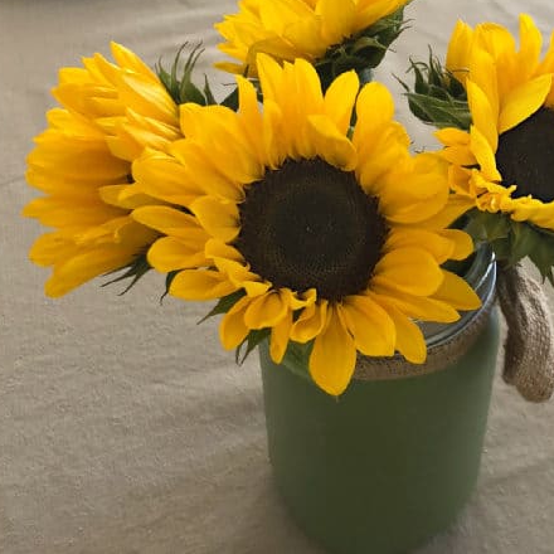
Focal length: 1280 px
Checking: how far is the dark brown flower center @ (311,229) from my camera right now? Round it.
0.46 meters

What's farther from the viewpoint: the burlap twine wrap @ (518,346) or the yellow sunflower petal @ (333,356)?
the burlap twine wrap

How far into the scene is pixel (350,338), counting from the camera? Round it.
0.44 meters

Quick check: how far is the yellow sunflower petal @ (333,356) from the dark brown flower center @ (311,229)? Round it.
0.05 meters

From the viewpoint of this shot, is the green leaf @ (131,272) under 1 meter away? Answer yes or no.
yes

